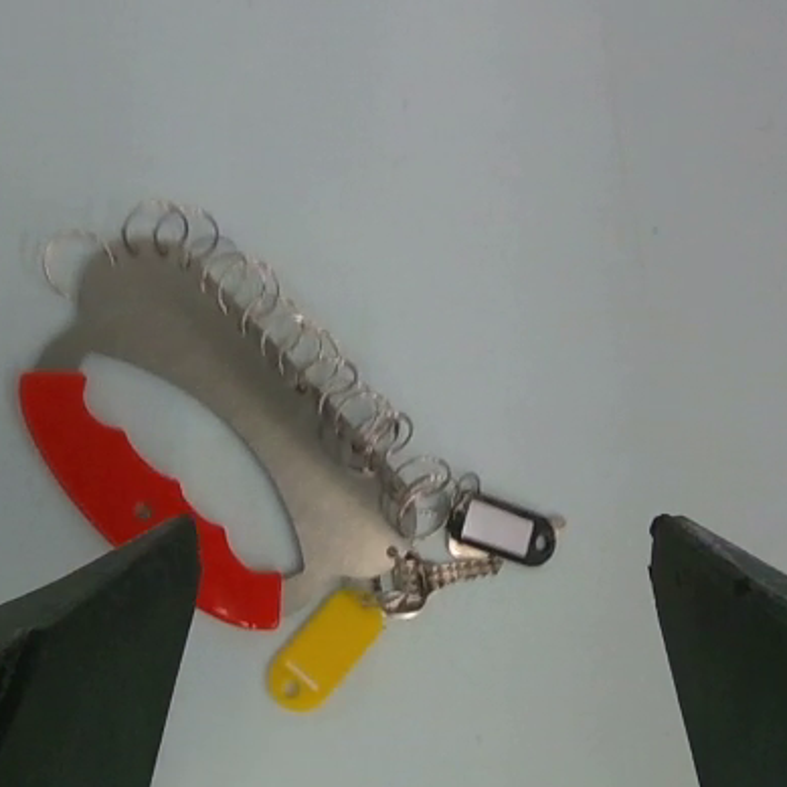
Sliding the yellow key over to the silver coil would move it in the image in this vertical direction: up.
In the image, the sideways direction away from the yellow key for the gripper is right.
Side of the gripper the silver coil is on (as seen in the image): left
